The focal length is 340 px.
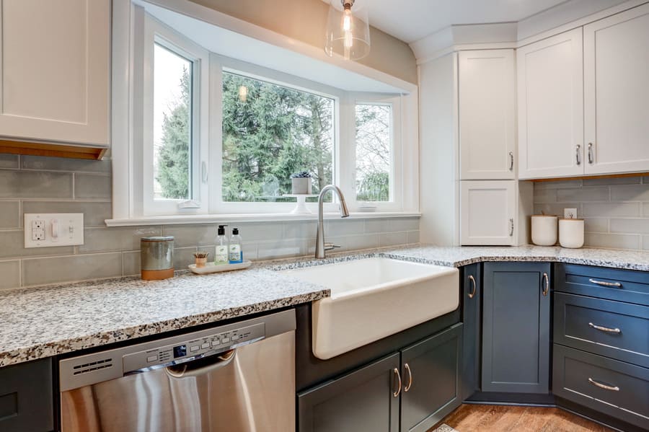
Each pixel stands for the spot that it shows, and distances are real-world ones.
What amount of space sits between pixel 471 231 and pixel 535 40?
4.32 ft

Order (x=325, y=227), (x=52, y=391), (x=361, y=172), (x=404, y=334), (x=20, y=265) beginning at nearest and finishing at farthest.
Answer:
(x=52, y=391)
(x=20, y=265)
(x=404, y=334)
(x=325, y=227)
(x=361, y=172)

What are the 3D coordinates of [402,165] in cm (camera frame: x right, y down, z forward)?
(60, -39, 261)

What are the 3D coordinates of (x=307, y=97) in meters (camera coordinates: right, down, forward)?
(-0.11, -0.77, 2.23)

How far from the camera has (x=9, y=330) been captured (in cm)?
80

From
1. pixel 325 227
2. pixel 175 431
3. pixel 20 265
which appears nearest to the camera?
pixel 175 431

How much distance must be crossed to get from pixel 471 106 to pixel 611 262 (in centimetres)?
126

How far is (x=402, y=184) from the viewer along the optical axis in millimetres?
2613

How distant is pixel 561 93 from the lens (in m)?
2.15

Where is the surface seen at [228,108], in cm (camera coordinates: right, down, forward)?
(-52, -59, 186)

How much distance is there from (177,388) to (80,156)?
90 centimetres

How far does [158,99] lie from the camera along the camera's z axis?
1.55 metres

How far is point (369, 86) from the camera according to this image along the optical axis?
2377mm

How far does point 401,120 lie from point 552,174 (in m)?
1.08

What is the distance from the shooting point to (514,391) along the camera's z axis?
1954 millimetres

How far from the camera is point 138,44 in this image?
4.70 ft

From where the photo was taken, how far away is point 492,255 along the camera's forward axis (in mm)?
1961

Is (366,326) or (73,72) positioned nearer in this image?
(73,72)

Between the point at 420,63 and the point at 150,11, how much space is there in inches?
74.2

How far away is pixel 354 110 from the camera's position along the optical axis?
2.43 metres

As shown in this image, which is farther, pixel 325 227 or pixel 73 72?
pixel 325 227

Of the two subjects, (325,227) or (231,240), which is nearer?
(231,240)

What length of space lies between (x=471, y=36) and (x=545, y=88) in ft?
1.96
